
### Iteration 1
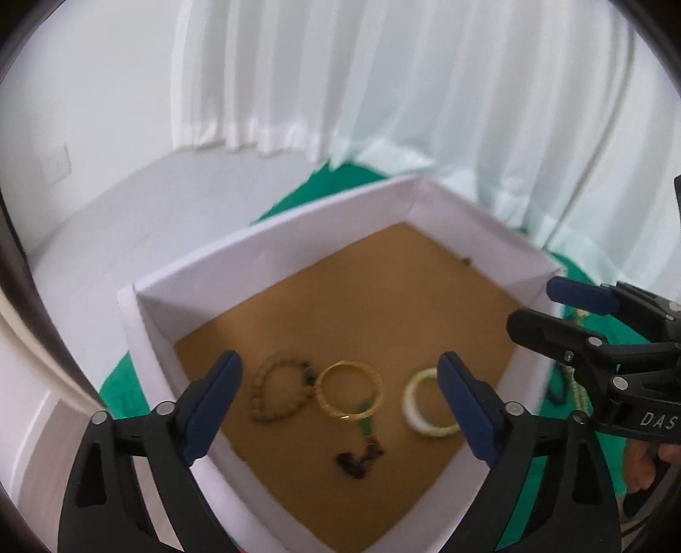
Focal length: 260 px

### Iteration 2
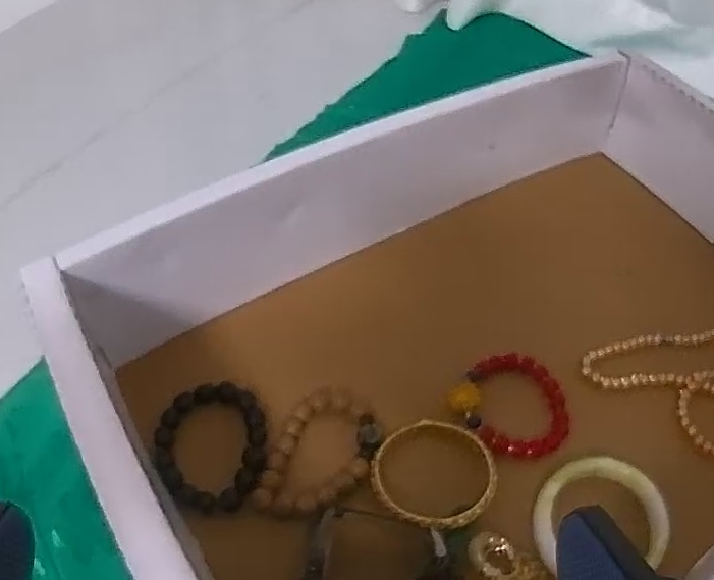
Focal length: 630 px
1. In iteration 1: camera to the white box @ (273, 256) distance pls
11.9 in
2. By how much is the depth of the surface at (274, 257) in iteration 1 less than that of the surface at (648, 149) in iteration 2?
6.7 in
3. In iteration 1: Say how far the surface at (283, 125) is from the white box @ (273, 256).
22.1 in
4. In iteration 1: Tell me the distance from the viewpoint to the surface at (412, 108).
20.4 in
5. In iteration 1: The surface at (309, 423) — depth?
8.7 in
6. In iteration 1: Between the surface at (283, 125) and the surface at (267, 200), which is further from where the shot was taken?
The surface at (283, 125)
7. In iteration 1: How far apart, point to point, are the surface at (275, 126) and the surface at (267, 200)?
12.7 in
